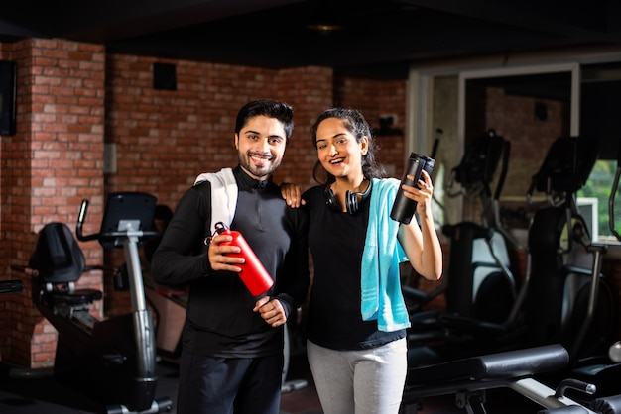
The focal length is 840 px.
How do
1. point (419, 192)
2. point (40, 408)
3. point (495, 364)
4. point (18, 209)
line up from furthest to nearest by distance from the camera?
point (18, 209) > point (40, 408) > point (495, 364) > point (419, 192)

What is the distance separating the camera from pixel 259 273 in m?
2.39

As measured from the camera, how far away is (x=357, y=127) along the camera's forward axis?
2639 mm

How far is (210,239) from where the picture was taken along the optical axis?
248cm

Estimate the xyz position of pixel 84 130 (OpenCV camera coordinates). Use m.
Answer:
(-1.63, -0.56, 6.09)

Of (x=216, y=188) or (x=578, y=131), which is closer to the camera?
(x=216, y=188)

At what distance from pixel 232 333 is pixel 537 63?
17.5ft

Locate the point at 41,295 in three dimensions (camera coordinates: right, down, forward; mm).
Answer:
(-1776, 586, 5547)

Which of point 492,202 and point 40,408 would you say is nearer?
point 40,408

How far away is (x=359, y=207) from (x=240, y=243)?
0.44 metres

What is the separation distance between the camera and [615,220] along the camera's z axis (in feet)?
22.4

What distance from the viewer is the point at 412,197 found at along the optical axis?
243 cm

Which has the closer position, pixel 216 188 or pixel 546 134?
pixel 216 188

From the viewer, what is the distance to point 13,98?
19.7 ft

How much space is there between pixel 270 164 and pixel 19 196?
396 cm

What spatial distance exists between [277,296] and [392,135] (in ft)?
19.8

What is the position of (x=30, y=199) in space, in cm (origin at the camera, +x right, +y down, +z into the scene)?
(-196, -5, 588)

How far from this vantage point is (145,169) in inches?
275

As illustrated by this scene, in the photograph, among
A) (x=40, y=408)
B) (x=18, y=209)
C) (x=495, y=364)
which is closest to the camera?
(x=495, y=364)

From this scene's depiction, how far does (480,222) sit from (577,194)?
971mm

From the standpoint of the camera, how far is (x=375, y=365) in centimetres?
253

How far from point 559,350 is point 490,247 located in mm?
3702

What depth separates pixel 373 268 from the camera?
254cm
